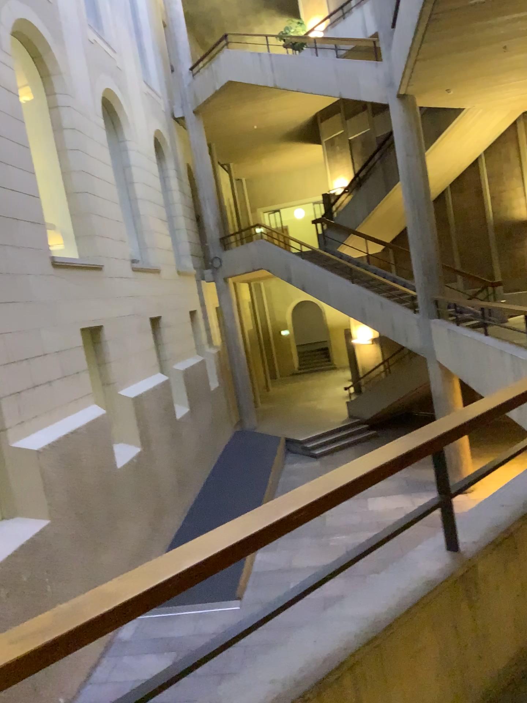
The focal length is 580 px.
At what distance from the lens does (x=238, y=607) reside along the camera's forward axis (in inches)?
58.0

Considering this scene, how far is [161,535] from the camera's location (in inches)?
56.1

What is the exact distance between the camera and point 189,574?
1.30 m

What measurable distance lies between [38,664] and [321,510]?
786 millimetres

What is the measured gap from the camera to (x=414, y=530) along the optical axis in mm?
2033

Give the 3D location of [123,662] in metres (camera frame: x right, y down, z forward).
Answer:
(-0.31, 0.70, 1.29)

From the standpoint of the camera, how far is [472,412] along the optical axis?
2.12 m

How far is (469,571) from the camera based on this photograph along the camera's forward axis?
199 centimetres

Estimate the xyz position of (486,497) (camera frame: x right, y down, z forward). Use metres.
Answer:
(0.91, 0.63, 2.39)

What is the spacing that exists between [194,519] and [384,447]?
662mm

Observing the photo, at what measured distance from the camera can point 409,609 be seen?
179 centimetres

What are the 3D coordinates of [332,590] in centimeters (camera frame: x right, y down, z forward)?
(22, 78, 185)

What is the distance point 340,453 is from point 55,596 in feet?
3.21

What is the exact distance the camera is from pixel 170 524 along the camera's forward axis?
1.47 meters

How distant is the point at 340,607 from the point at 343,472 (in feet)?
1.50

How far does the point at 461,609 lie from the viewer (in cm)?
195
